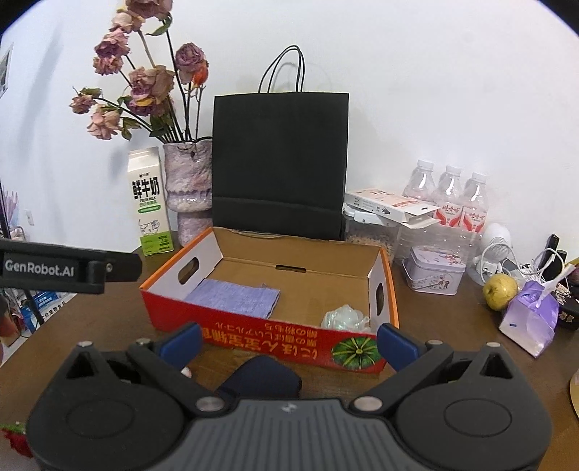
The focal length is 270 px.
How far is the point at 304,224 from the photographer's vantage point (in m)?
0.480

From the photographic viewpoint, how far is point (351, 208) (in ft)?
1.513

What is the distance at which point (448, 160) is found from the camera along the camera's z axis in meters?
0.456

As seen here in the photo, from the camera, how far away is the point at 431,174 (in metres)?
0.453

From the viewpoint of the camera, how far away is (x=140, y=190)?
0.482 metres

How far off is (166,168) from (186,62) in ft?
0.771

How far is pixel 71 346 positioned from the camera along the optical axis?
0.295 m

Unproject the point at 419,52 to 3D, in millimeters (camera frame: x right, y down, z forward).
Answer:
(256, -412, 364)

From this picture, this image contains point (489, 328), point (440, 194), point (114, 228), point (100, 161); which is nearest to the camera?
point (489, 328)

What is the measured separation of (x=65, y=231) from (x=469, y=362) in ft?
4.410

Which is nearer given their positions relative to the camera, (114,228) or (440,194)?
(440,194)

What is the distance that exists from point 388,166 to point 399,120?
102 millimetres

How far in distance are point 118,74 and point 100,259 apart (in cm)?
78.1

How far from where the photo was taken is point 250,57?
0.452m

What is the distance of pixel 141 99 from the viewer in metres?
0.343

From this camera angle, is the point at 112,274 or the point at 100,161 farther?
the point at 100,161

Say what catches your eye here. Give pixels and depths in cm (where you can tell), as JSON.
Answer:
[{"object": "pear", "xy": [501, 292], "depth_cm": 36.8}, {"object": "folded purple cloth", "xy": [235, 297], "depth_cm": 41.9}, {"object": "tin", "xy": [434, 270], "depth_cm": 43.1}, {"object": "purple bag", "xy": [530, 315]}]

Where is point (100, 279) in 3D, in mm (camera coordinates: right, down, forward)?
(-96, 9, 111)
